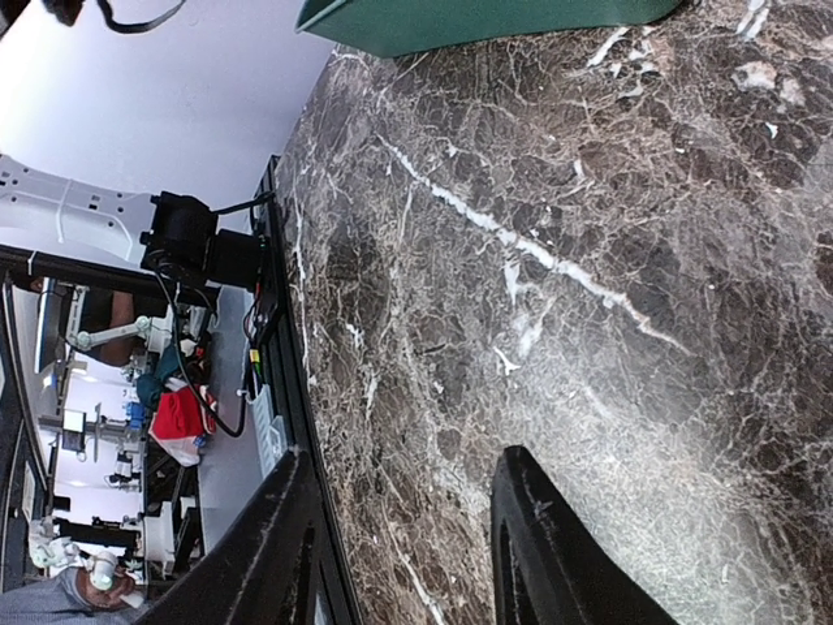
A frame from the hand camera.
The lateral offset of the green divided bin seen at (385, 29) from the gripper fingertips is 17 millimetres to the left.
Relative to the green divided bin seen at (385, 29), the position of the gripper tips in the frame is lower.
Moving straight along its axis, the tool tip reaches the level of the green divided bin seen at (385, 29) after 265 millimetres.
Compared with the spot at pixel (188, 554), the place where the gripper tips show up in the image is higher.
